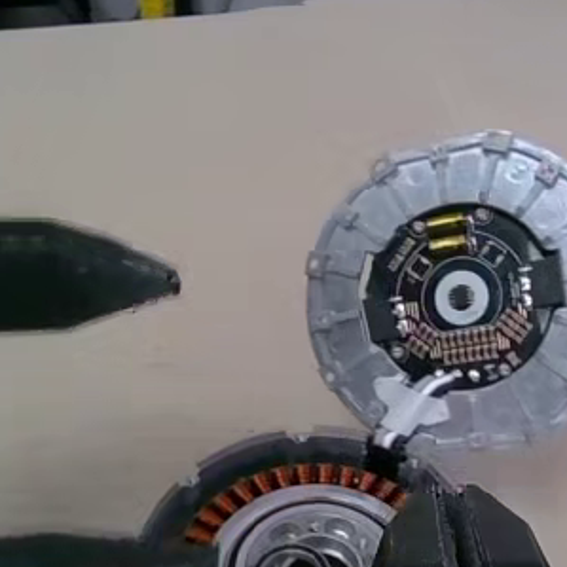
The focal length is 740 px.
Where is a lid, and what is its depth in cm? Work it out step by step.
Pixel: (471, 279)
Edges: (467, 137), (467, 446)
Span in the image = 446 - 137 = 309 px
Actual span: about 8.7 cm
Distance from the camera = focal length * actual span / span in the image = 740 * 8.7 / 309 = 20.8 cm
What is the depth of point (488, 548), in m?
0.08
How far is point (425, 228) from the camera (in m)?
0.21
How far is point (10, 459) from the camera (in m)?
0.23
